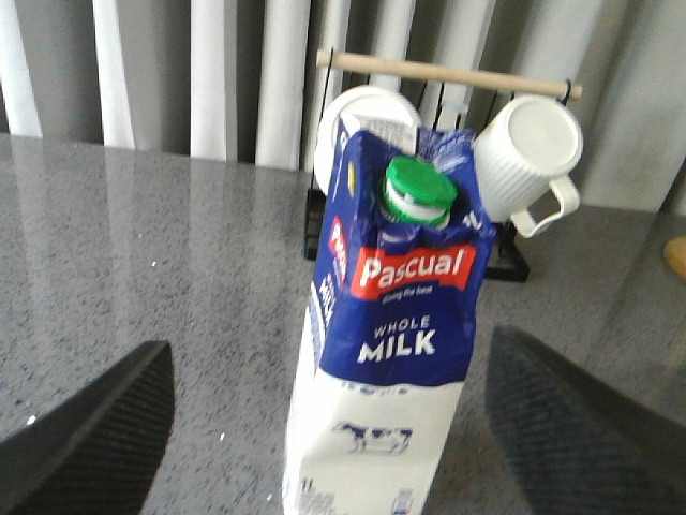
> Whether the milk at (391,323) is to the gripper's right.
Yes
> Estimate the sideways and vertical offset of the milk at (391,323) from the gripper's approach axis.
Right 2.2 cm and down 3.9 cm
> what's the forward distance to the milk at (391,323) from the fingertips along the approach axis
Around 9.4 cm
